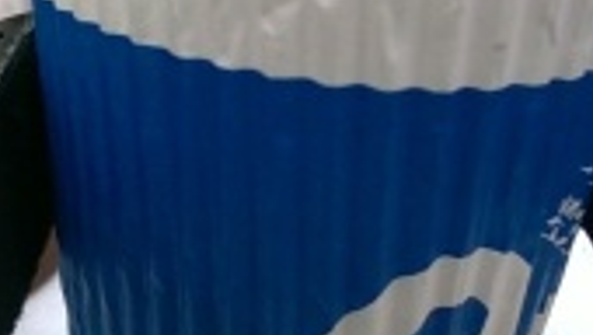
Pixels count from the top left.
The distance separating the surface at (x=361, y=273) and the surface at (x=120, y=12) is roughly 3.2 centimetres.
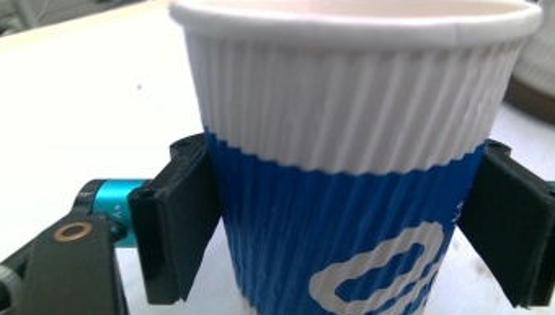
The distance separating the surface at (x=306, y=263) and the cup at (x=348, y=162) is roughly 2.5 centimetres.
